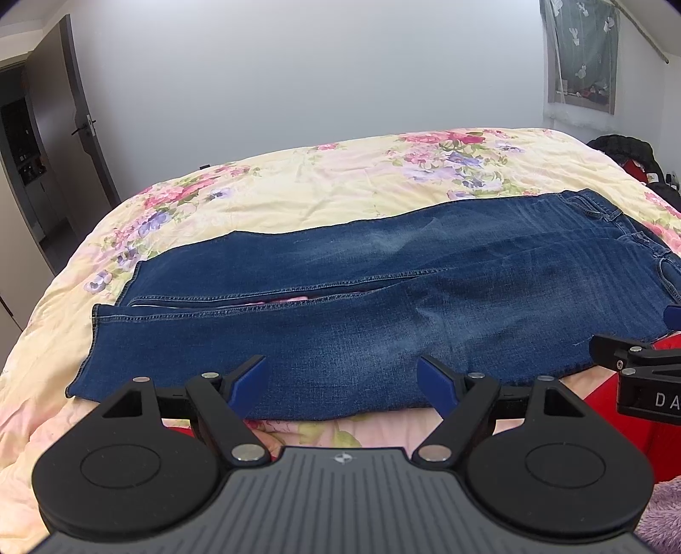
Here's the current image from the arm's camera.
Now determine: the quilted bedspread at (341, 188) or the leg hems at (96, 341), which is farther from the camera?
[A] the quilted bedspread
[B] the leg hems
A
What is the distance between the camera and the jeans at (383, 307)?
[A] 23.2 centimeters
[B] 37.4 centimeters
B
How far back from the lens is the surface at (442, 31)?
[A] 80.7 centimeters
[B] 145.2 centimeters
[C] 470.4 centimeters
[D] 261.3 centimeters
B
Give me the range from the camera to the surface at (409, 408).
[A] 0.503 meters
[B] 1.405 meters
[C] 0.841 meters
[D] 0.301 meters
D
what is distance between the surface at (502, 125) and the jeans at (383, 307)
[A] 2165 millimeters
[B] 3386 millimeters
A
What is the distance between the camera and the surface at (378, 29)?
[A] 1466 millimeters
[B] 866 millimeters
A
